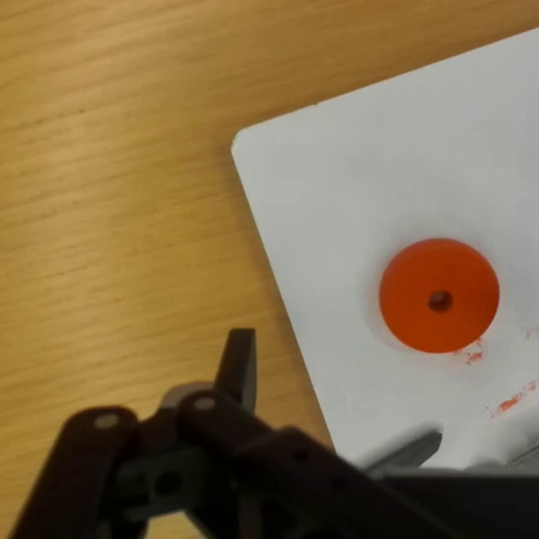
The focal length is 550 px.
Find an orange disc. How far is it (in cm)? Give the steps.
Location: (439, 281)
Edge pixels: (379, 296), (498, 296)
Size in the image = 498 − 379 = 119 px
Actual size ≈ 3.8 cm
Depth = focal length × actual size / size in the image = 550 × 3.8 / 119 = 17.6 cm
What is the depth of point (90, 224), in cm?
18.4
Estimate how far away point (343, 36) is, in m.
0.17
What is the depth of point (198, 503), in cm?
11.5
